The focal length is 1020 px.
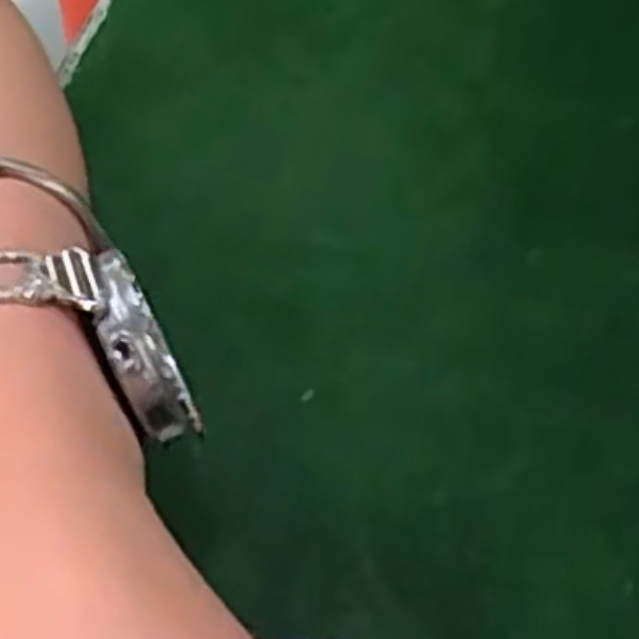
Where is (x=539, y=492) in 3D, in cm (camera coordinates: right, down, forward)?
(5.5, 4.3, 26.0)

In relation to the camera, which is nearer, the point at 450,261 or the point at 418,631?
the point at 418,631

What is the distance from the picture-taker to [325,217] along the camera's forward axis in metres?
0.32

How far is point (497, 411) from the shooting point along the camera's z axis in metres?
0.27

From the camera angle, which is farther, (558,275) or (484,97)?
(484,97)

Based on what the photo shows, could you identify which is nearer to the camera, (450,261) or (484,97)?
(450,261)

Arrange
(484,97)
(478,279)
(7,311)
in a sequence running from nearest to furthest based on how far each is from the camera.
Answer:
(7,311)
(478,279)
(484,97)

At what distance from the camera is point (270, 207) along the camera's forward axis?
0.32 metres

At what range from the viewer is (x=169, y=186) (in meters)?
0.33

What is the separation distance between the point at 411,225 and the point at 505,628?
124 mm

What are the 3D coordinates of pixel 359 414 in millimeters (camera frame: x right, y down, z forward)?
(11, 25, 275)

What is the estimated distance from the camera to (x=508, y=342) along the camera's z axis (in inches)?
11.11

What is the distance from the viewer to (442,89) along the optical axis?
1.124 feet

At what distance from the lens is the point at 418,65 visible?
1.155 feet

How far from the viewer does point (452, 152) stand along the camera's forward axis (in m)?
0.33

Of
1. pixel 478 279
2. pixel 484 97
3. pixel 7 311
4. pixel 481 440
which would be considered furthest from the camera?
pixel 484 97

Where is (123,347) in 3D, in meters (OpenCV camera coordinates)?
(-0.041, 0.005, 0.214)

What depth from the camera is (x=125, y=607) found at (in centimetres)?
15.6

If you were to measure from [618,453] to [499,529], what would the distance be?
3.8cm

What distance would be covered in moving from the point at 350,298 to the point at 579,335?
6.6 cm

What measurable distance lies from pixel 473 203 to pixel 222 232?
78 millimetres

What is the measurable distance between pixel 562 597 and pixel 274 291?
0.12m

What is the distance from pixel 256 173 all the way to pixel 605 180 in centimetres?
11.1
